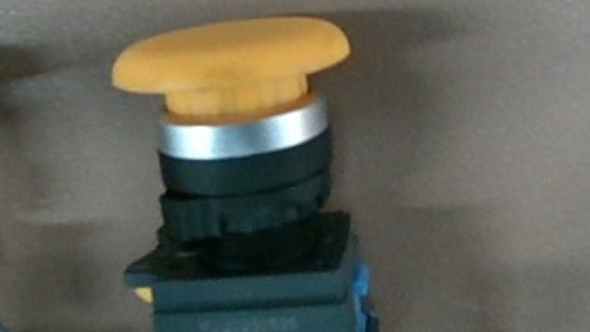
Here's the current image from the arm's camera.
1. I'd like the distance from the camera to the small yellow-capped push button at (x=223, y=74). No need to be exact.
13 centimeters
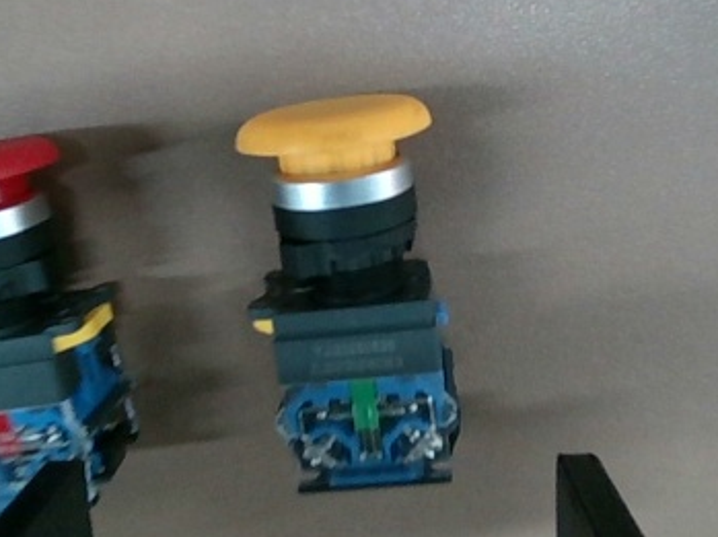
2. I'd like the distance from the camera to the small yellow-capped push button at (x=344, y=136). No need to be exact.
15 centimeters
